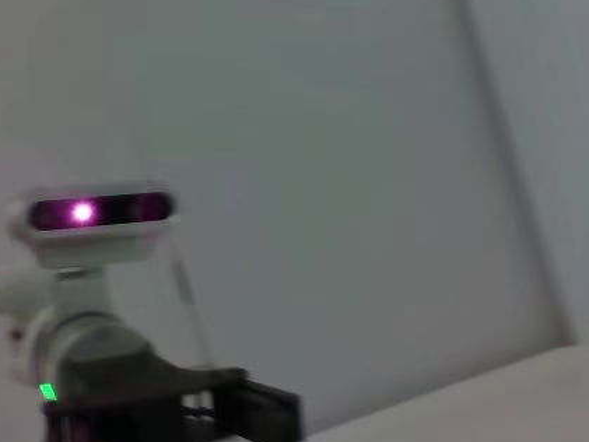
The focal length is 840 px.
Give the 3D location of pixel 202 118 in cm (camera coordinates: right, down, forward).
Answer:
(-9.0, -10.1, 82.1)

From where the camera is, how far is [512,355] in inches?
36.19

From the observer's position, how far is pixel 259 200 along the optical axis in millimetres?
839

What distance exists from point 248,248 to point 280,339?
0.097 meters

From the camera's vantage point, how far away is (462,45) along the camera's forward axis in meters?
0.887

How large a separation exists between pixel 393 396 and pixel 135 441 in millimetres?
507

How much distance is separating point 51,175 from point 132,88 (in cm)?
11.3

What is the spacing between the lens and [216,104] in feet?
2.704

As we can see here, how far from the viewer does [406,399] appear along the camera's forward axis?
0.889 meters

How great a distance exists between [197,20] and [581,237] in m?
0.434

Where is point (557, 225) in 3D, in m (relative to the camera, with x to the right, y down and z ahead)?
(0.270, 0.005, 0.894)

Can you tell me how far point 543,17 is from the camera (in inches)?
31.22

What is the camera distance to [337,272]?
2.835ft

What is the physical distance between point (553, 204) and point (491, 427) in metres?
0.250

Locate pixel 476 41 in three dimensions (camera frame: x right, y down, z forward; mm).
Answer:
(189, -188, 895)

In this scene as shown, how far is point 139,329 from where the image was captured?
81.3cm

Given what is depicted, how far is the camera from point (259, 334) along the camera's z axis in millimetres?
845

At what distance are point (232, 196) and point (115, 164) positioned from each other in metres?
0.119
